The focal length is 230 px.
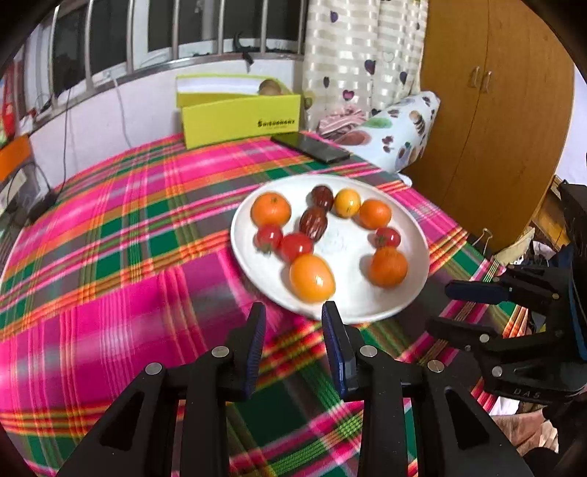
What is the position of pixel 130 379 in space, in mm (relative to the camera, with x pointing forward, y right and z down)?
(118, -125, 100)

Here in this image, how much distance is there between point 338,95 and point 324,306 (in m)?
0.820

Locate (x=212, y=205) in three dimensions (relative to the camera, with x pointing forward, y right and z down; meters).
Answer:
(0.268, -0.101, -0.056)

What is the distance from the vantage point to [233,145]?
0.421m

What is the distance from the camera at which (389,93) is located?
695 mm

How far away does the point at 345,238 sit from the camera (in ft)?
0.757

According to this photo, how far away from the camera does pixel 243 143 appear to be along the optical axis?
42.7 cm

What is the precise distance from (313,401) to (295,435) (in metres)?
0.028

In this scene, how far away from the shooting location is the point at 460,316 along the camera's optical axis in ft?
0.563

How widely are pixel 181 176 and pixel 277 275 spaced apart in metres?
0.254

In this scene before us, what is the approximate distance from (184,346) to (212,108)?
0.429 metres

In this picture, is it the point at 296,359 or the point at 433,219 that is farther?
the point at 433,219

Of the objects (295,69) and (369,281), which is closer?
(369,281)

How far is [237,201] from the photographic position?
10.90 inches

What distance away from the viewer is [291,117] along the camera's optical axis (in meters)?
0.470

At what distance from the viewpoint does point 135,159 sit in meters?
0.393

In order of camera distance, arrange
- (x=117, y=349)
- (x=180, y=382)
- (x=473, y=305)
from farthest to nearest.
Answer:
1. (x=473, y=305)
2. (x=117, y=349)
3. (x=180, y=382)

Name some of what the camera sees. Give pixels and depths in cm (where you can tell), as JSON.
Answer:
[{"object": "black phone", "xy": [310, 146], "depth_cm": 40.1}, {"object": "white plate", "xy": [352, 299], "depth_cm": 18.2}, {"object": "wooden wardrobe", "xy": [492, 128]}, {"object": "yellow-green box", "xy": [241, 117], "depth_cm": 41.6}]
